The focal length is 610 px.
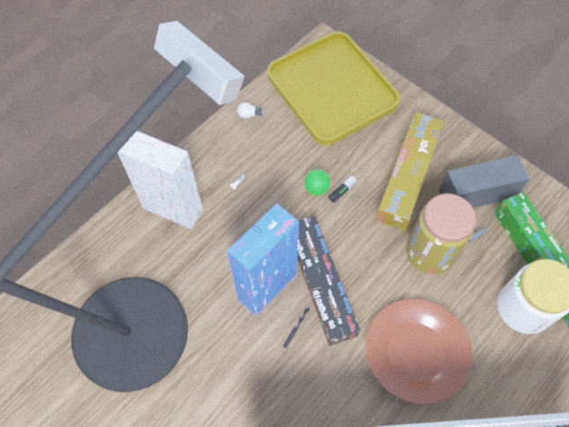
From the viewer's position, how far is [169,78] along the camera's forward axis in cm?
52.6

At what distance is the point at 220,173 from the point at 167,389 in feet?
1.108

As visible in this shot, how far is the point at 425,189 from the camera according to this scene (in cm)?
94.4

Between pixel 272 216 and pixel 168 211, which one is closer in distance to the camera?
pixel 272 216

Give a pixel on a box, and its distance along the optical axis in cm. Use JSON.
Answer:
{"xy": [409, 172], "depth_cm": 91.2}

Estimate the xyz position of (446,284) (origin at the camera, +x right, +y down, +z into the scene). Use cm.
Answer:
(23.2, 10.1, 87.6)

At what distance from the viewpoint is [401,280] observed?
878 mm

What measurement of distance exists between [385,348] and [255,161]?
0.351 metres

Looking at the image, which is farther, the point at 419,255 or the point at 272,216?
the point at 419,255

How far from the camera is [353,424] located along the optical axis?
2.592ft

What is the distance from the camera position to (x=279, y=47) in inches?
81.35

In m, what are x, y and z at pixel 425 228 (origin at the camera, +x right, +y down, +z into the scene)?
(0.183, 0.019, 0.794)

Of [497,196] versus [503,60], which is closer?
[497,196]

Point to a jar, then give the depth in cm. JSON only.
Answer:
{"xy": [538, 296], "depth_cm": 76.4}

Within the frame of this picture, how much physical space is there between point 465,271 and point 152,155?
0.472 metres

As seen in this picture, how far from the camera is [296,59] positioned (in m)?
1.055

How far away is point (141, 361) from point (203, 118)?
4.057ft

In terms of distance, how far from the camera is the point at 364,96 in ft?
3.345

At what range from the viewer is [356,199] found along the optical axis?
3.072ft

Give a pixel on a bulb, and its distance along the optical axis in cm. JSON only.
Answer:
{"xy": [249, 110], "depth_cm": 98.6}
